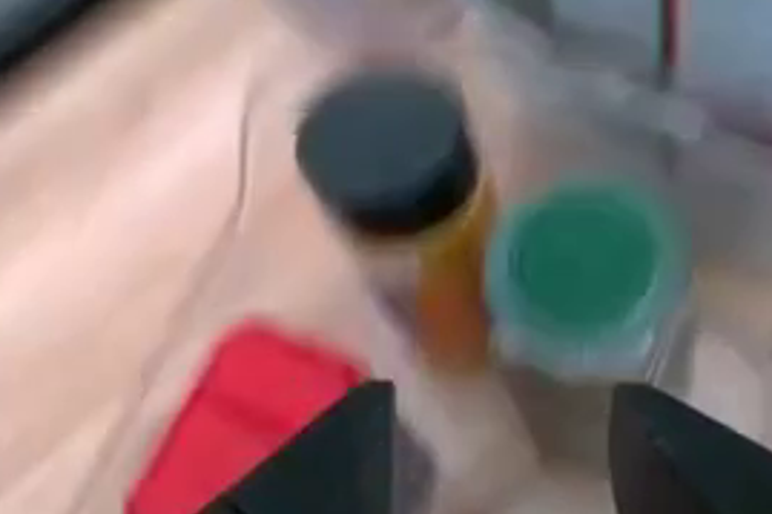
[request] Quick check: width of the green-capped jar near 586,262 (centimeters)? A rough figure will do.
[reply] 5 centimeters
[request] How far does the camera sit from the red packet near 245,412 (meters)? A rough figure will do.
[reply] 0.24 meters
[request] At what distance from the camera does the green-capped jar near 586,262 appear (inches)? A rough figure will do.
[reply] 8 inches
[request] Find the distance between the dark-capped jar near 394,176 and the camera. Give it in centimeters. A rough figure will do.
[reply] 23 centimeters
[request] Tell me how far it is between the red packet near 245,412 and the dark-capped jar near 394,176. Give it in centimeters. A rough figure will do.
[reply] 7 centimeters
